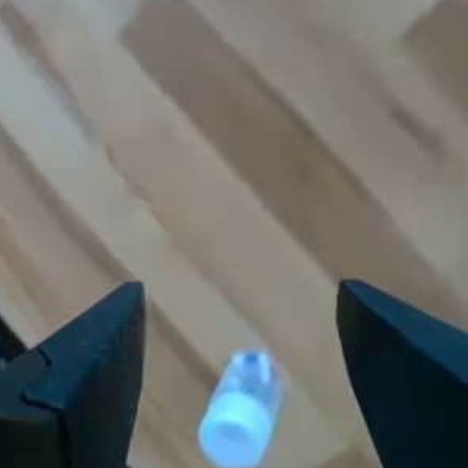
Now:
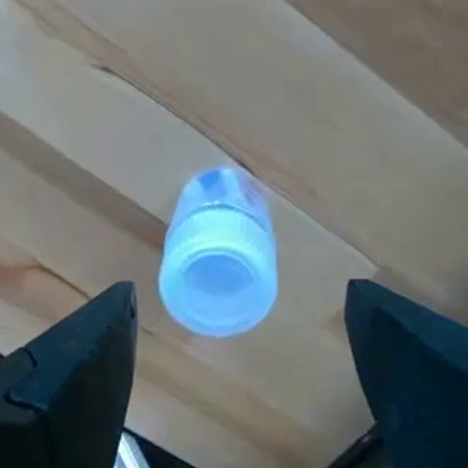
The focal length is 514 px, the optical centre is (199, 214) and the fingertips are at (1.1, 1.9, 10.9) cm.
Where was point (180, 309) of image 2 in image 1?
[209, 449]
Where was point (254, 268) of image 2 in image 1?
[256, 441]
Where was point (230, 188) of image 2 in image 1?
[258, 371]
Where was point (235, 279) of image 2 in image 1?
[242, 442]
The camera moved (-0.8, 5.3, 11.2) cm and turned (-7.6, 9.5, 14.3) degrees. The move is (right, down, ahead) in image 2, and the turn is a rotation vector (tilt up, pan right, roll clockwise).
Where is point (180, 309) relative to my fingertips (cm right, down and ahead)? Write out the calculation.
Match in image 1: (209, 449)
Lens distortion: small
With the camera's turn undone = (209, 449) rotated by (7.6, -9.5, -14.3) degrees = (173, 373)
Parallax in y = 373 - 309 = 64 px
Pixels from centre = 373 - 214 = 159 px
Depth = (focal length * move down - pixels from centre * move ahead) / parallax = (514 * 5.3 - 159 * 11.2) / 64 = (2724.2 - 1780.8) / 64 = 943.4 / 64 = 14.7 cm
Right of the camera = (x - centre x) * depth / focal length = (180 - 199) * 14.7 / 514 = -0.5 cm
Down from the camera = (y - centre y) * depth / focal length = (309 - 214) * 14.7 / 514 = 2.7 cm
Offset = (right, down, depth) - fingertips = (-0.5, 2.7, 14.7) - (1.1, 1.9, 10.9) = (-1.6, 0.8, 3.8) cm
Between the fingers? no
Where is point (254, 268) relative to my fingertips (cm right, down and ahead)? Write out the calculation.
Match in image 1: (256, 441)
Lens distortion: small
With the camera's turn undone = (256, 441) rotated by (7.6, -9.5, -14.3) degrees = (214, 353)
Parallax in y = 353 - 268 = 85 px
Pixels from centre = 353 - 214 = 139 px
Depth = (focal length * move down - pixels from centre * move ahead) / parallax = (514 * 5.3 - 139 * 11.2) / 85 = (2724.2 - 1556.8) / 85 = 1167.4 / 85 = 13.7 cm
Right of the camera = (x - centre x) * depth / focal length = (254 - 199) * 13.7 / 514 = 1.5 cm
Down from the camera = (y - centre y) * depth / focal length = (268 - 214) * 13.7 / 514 = 1.4 cm
Offset = (right, down, depth) - fingertips = (1.5, 1.4, 13.7) - (1.1, 1.9, 10.9) = (0.4, -0.5, 2.8) cm
Between the fingers? no
